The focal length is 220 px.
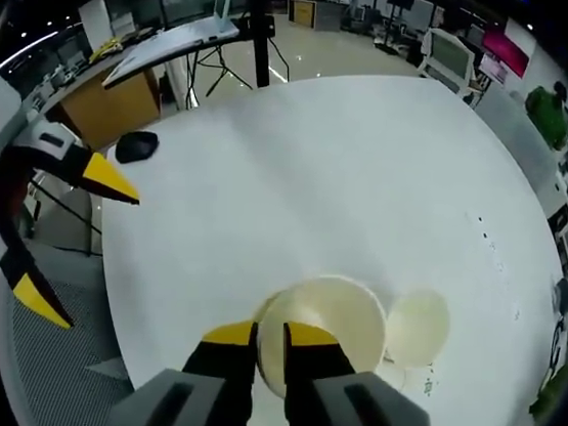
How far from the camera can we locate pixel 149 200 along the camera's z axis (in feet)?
0.899

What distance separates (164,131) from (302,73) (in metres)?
2.022

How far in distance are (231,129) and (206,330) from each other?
31.4cm

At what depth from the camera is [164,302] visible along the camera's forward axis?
0.207m

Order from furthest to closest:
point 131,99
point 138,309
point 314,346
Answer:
1. point 131,99
2. point 138,309
3. point 314,346

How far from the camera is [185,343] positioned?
0.613ft

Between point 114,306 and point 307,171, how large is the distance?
13.02 inches

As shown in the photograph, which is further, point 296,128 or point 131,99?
point 131,99

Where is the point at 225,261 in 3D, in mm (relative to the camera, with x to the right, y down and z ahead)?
(-67, 56, 237)

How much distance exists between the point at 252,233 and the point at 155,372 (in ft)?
0.699

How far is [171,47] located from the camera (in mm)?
255

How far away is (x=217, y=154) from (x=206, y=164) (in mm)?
26

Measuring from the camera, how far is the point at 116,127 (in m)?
1.258

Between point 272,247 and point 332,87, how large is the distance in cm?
41.6

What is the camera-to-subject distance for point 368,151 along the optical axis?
0.337 metres

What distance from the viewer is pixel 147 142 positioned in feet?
1.022

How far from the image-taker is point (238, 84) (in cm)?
172.6

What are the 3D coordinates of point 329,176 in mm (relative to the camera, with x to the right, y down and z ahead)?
(65, -52, 303)

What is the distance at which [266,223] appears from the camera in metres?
0.263

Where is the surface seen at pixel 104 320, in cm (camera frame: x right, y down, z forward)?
(-24.5, 14.9, 19.1)

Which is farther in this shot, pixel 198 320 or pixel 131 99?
pixel 131 99

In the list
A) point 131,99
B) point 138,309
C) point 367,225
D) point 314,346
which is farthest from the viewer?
point 131,99

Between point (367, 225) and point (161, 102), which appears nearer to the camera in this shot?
point (367, 225)
